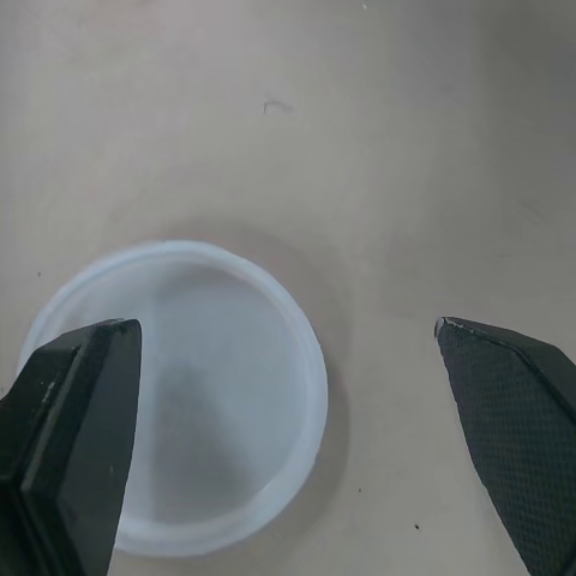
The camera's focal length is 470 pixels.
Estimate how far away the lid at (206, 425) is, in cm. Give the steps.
True span ≈ 7.3 cm
Edges: (109, 255), (264, 526)
Span in the image = √((264 − 109)² + (526 − 255)²) = 312 px
Depth = focal length × true span / span in the image = 470 × 7.3 / 312 = 11.0 cm
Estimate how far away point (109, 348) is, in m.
0.078
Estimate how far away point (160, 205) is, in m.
0.119
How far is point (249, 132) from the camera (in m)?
0.124
